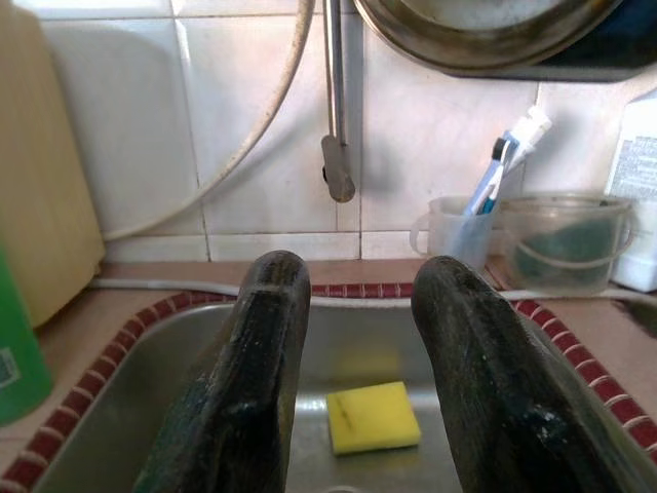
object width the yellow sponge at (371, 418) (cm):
6
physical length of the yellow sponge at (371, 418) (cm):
9
